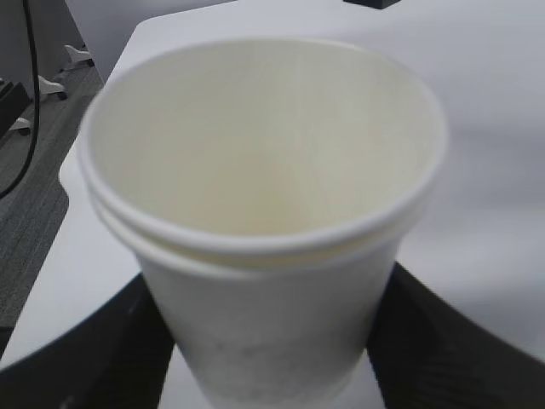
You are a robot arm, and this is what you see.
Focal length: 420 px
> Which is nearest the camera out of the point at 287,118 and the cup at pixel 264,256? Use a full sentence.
Weighing the point at 287,118 against the cup at pixel 264,256 for camera distance, the nearer is the cup at pixel 264,256.
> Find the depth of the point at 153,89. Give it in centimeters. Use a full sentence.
From the lens, the point at 153,89 is about 10.1 cm away.
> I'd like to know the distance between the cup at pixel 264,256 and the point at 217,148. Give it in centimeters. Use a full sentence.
The straight-line distance between the cup at pixel 264,256 and the point at 217,148 is 6.4 cm.
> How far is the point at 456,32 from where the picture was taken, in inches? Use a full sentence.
Looking through the camera, the point at 456,32 is about 19.0 in away.
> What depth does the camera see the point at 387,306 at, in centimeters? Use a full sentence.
The point at 387,306 is at a depth of 9.9 cm.
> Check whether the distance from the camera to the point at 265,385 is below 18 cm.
Yes.
